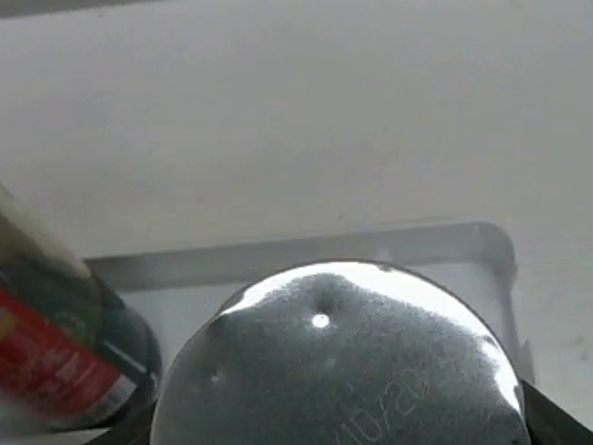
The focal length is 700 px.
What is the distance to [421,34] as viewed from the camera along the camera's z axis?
0.405 metres

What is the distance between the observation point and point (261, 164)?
38.0 cm

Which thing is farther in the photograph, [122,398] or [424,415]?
[122,398]

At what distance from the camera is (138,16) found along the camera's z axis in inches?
17.51

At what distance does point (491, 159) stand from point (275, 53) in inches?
5.55

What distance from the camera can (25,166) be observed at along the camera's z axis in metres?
0.404

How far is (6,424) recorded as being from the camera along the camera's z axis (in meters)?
0.328

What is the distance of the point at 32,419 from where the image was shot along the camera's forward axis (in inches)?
10.82

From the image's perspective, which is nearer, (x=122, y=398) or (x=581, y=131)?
(x=122, y=398)

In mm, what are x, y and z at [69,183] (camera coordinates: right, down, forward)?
(-121, -20, 393)

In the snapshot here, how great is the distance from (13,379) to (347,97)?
0.232 metres

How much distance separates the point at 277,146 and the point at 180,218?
0.064 metres

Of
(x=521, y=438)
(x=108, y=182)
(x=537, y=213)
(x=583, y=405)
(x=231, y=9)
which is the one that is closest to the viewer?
(x=521, y=438)

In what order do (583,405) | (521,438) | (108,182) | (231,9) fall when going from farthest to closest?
(231,9), (108,182), (583,405), (521,438)

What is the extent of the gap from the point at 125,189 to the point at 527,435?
12.55 inches

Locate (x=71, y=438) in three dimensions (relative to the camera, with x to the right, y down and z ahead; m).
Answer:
(-0.093, 0.090, 0.290)

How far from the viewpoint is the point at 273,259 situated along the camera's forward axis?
330mm

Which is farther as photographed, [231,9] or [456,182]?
[231,9]

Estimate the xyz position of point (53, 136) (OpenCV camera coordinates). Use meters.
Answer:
(-0.134, -0.047, 0.411)

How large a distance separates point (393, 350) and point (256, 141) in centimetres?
29.5

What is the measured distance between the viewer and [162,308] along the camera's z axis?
344 millimetres

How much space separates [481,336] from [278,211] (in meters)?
0.264

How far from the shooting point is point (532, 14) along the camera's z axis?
400mm
